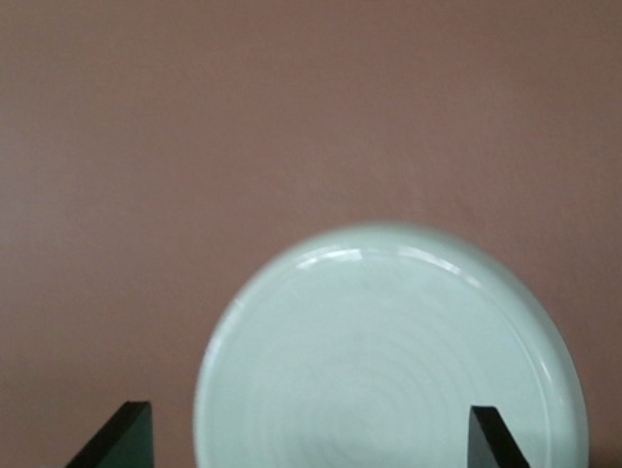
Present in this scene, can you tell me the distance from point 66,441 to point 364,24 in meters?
0.278

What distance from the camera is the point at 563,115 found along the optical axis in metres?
0.235

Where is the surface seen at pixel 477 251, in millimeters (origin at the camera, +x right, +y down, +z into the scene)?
(74, 8, 232)

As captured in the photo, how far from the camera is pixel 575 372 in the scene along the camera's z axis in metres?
0.212

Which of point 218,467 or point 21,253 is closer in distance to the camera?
point 218,467

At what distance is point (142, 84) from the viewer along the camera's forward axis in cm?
33.0

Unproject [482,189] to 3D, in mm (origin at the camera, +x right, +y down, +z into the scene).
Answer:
(80, -21, 244)

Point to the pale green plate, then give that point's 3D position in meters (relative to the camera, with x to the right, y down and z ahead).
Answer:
(390, 387), at (0.035, 0.067, 0.234)

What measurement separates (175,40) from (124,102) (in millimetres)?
49

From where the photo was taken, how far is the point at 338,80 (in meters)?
0.281

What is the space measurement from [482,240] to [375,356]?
0.071m

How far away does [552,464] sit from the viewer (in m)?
0.205

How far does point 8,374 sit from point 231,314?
0.526ft

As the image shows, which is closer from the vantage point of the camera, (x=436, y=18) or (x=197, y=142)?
(x=436, y=18)

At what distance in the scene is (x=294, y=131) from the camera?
0.286 metres

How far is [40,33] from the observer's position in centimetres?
37.2

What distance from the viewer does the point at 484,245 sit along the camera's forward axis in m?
0.239
